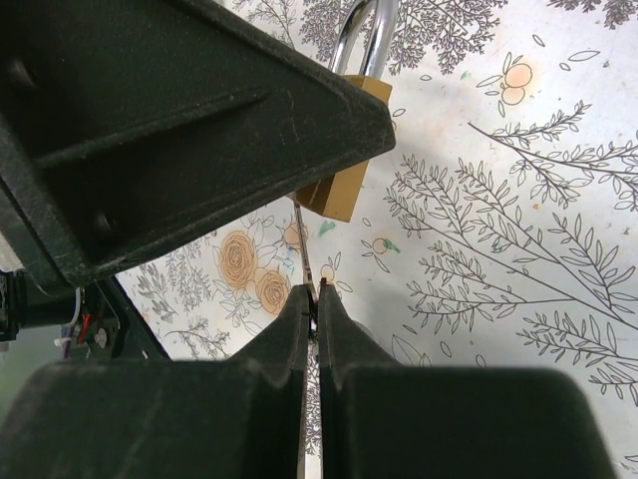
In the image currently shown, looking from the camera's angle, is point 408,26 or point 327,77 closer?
point 327,77

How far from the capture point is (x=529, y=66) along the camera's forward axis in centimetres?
15.4

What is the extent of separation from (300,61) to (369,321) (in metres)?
0.141

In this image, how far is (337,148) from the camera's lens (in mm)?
98

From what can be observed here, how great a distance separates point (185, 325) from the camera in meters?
0.307

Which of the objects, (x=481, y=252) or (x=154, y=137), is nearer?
(x=154, y=137)

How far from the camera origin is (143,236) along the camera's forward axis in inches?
3.30

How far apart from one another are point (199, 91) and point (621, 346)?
0.510 feet

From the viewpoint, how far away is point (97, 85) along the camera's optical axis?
0.077m

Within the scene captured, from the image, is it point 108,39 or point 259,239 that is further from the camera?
point 259,239

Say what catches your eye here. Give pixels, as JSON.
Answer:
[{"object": "key", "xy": [304, 250]}]

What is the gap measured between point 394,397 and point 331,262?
183 mm

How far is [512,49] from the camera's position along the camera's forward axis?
0.518ft

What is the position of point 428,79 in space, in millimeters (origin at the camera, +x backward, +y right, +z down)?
(-181, 51, -77)

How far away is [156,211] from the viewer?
8.7 cm

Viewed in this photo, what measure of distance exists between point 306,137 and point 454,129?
10.4cm

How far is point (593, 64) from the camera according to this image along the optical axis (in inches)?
5.53

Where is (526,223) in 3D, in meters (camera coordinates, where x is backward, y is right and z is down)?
(-0.154, 0.082, -0.008)
